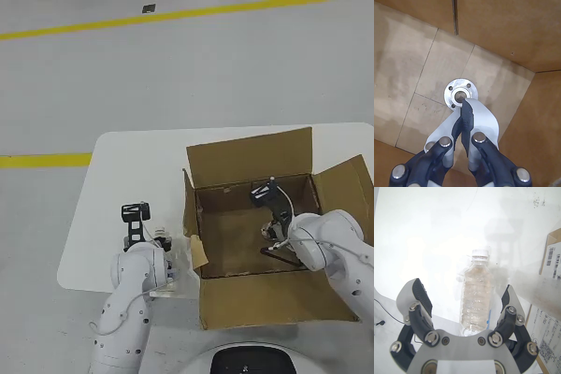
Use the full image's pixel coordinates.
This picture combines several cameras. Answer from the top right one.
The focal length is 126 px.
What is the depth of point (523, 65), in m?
0.194
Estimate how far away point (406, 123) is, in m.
0.224
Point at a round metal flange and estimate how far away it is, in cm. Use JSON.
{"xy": [451, 93], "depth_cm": 20.3}
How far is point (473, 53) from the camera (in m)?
0.199
